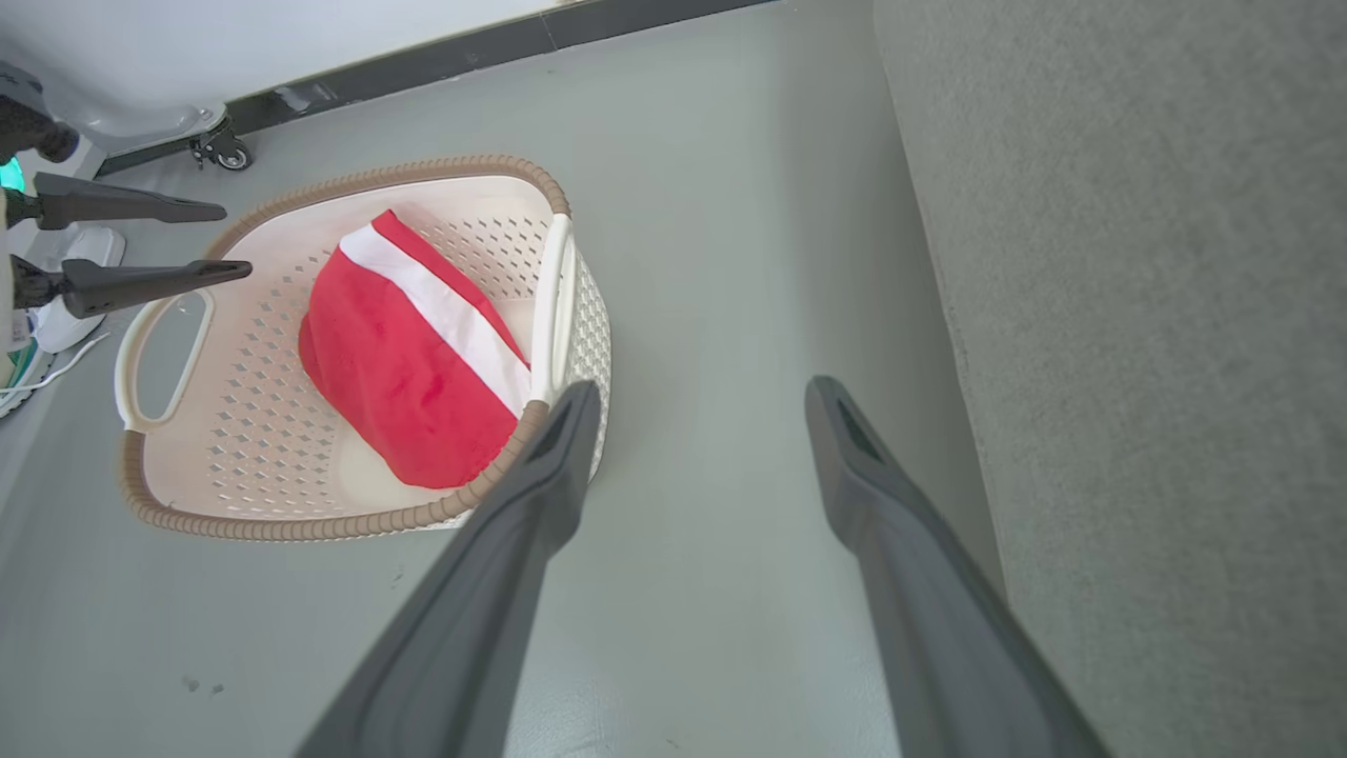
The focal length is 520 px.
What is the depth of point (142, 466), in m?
0.301
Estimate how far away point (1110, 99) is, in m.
0.130
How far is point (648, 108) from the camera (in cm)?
54.7
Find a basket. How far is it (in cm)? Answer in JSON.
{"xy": [249, 466], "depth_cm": 36.6}
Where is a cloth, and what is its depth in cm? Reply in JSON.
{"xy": [414, 361], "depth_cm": 39.0}
